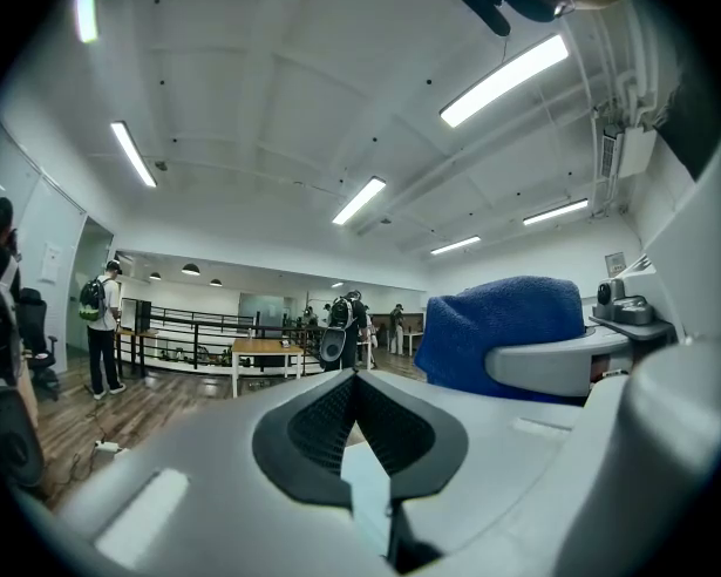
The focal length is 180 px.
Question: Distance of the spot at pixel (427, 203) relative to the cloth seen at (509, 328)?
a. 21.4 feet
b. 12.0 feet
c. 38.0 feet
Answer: b. 12.0 feet

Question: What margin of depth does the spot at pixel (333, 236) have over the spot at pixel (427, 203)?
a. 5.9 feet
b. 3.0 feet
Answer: b. 3.0 feet

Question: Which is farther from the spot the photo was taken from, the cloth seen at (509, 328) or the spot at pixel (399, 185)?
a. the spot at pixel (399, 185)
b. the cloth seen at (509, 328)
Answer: a. the spot at pixel (399, 185)

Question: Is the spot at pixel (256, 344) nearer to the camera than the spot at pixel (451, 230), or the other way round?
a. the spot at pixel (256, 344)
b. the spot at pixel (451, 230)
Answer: a. the spot at pixel (256, 344)

